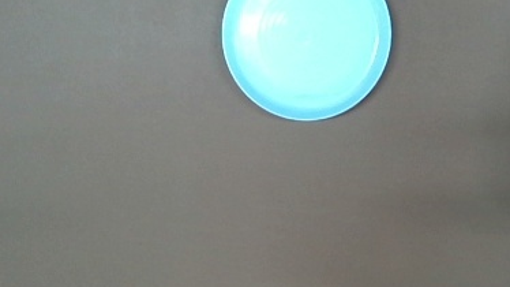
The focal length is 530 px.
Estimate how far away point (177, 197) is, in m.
0.639
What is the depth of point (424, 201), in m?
0.624
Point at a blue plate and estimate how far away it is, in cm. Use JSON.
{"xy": [306, 21], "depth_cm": 58.5}
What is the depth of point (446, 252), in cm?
63.5
